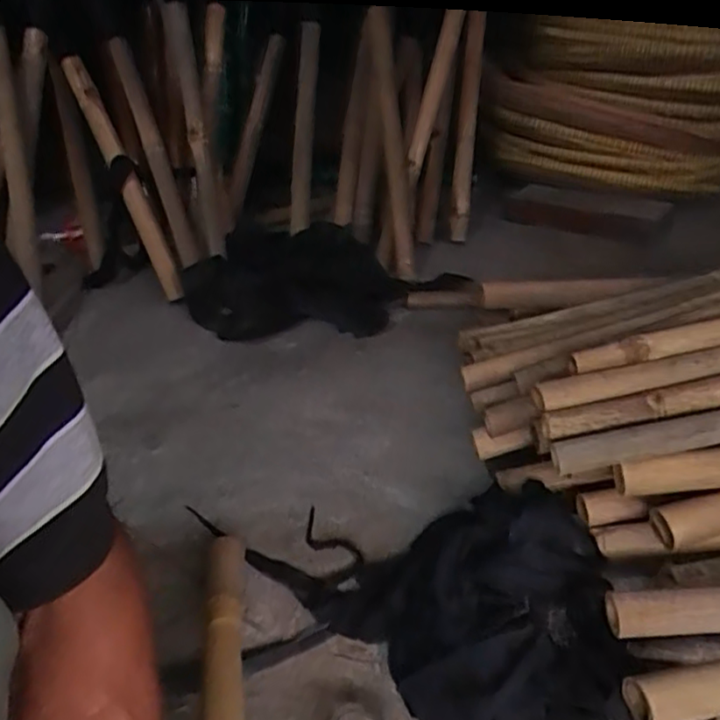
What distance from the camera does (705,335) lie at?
0.589 m

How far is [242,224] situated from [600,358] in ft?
3.284

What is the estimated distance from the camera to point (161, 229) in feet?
4.013

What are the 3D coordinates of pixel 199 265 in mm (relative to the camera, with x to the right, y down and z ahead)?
(-302, -177, 1205)

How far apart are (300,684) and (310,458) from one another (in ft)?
0.987

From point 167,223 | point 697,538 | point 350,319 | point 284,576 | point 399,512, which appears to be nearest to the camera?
point 697,538

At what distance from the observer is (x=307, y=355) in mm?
1057

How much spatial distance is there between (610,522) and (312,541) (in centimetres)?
29.2

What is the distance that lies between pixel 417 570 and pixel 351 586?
68mm

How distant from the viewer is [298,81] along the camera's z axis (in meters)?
1.329

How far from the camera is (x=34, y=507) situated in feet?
0.875

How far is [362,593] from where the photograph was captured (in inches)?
23.66

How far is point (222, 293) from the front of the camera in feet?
3.923

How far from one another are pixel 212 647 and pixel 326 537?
187mm

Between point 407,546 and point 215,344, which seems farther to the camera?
point 215,344

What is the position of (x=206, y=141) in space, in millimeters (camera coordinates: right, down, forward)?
(-291, -414, 1216)

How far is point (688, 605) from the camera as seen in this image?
45.9 centimetres

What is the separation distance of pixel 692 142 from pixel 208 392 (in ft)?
4.276

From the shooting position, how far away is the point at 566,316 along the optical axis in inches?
31.28

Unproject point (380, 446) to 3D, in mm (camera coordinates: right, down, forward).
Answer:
(26, 107, 796)

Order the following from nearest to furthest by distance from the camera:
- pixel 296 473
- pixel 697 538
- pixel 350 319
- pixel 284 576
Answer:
pixel 697 538 < pixel 284 576 < pixel 296 473 < pixel 350 319

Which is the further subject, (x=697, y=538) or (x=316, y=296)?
(x=316, y=296)

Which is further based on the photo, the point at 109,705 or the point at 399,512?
the point at 399,512
